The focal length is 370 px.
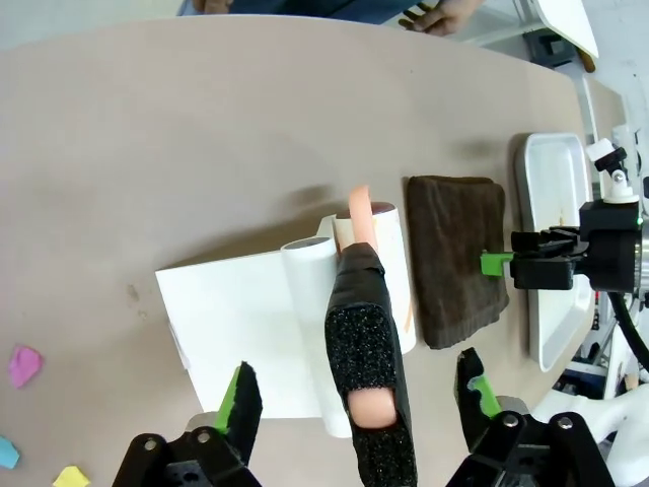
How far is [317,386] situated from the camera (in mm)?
184

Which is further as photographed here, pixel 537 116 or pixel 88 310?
pixel 537 116

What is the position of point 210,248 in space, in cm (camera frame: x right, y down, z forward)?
(-7.1, 0.0, 22.2)

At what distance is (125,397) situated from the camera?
0.626 ft

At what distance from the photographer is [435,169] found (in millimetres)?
342

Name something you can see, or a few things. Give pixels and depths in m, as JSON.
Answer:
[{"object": "brush handle", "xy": [365, 346], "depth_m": 0.107}]

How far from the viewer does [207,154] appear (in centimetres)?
21.8

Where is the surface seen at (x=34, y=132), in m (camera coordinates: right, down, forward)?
(-0.164, -0.066, 0.155)

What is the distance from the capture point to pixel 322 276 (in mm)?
164

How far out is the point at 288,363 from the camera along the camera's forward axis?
19.3 cm

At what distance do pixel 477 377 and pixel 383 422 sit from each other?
0.034 m

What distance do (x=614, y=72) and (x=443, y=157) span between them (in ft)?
11.221

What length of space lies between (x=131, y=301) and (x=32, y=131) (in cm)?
11.8

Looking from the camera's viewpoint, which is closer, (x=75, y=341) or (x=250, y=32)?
(x=75, y=341)

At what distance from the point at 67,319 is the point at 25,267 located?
0.127 ft

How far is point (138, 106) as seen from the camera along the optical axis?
19.0 cm

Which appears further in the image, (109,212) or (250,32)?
(250,32)

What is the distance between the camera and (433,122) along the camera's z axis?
34.0 centimetres
